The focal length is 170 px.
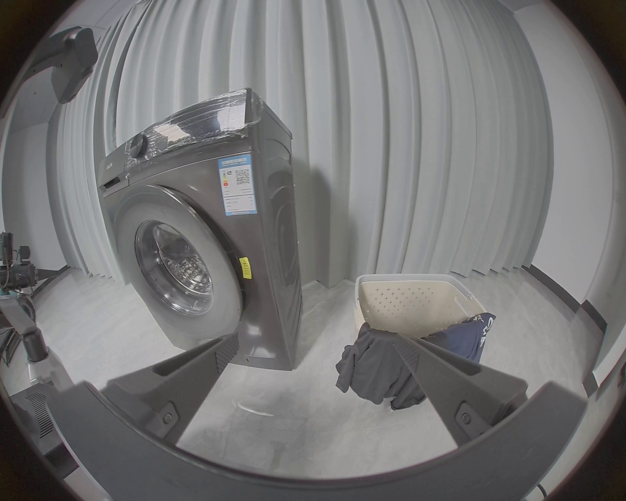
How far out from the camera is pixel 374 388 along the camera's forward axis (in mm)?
341

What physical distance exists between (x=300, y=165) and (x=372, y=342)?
2.578 ft

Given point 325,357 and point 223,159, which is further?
point 325,357

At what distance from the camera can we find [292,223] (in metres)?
0.604

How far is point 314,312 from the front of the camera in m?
0.864

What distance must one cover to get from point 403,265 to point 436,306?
52.4 cm

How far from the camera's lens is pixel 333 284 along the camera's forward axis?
1036 mm

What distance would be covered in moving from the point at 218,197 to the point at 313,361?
656 mm

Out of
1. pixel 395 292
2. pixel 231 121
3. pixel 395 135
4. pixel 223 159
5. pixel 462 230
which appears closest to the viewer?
pixel 231 121

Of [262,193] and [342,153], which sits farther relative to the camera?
[342,153]

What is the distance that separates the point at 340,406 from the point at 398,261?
78.9 cm

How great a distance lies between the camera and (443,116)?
1.933 feet

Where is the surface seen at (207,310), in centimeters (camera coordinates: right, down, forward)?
(-29.6, 16.8, 41.4)

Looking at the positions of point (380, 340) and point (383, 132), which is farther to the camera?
point (383, 132)

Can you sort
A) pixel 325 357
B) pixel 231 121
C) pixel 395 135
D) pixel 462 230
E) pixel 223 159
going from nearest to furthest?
pixel 231 121 < pixel 223 159 < pixel 325 357 < pixel 395 135 < pixel 462 230

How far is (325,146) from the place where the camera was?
0.714 metres

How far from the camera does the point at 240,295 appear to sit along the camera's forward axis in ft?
1.124

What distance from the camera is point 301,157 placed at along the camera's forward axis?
2.506ft

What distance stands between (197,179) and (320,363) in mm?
717

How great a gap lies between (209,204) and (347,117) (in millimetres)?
779

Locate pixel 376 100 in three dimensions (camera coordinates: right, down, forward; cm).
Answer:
(29.0, -68.8, 59.5)

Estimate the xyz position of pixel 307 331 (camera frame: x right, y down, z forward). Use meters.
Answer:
(-0.028, 0.380, 0.751)

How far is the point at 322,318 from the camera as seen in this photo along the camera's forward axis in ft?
2.705
